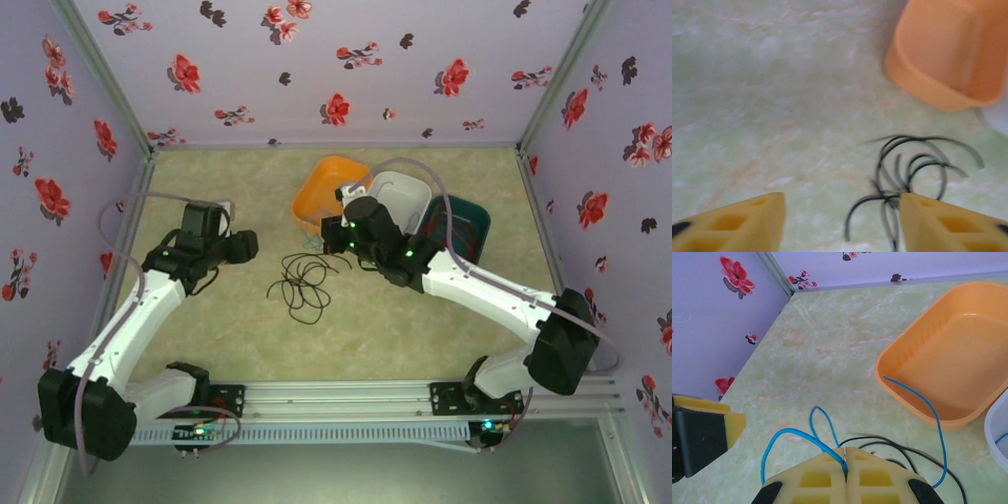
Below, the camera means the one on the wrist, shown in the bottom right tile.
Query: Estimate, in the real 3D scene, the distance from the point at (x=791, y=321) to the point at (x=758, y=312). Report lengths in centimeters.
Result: roughly 15.4 cm
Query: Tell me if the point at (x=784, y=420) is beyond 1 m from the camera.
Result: no
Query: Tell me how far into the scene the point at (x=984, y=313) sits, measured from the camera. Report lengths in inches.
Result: roughly 13.9 in
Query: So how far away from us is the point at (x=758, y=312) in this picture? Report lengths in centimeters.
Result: roughly 68.7 cm
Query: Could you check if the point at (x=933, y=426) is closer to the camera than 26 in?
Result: yes
